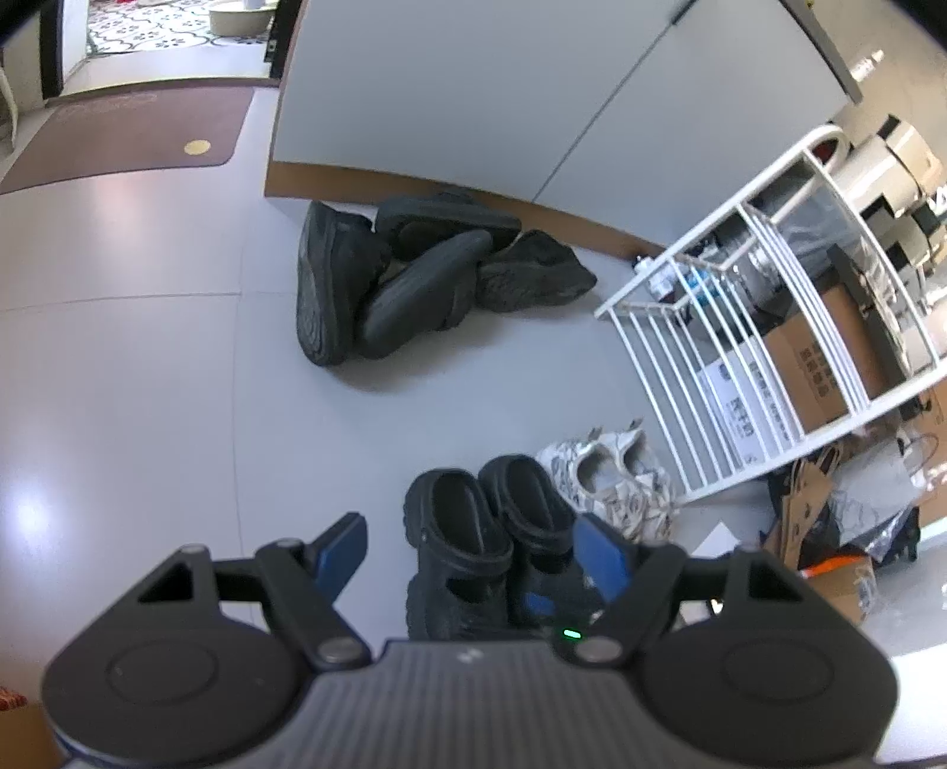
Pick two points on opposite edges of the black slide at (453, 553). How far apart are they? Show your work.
True size ≈ 10.5 cm
Edge pixels: (418, 555), (512, 552)
Size in the image = √((512 − 418)² + (555 − 552)²) = 94 px
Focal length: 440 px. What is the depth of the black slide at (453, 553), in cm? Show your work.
Distance = focal length × true size ÷ size in the image = 440 × 10.5 ÷ 94 = 49.1 cm
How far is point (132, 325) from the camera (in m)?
0.461
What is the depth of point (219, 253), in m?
0.560
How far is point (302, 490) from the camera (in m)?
0.492
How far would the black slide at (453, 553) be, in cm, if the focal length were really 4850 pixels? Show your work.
Distance = focal length × true size ÷ size in the image = 4850 × 10.5 ÷ 94 = 541.8 cm
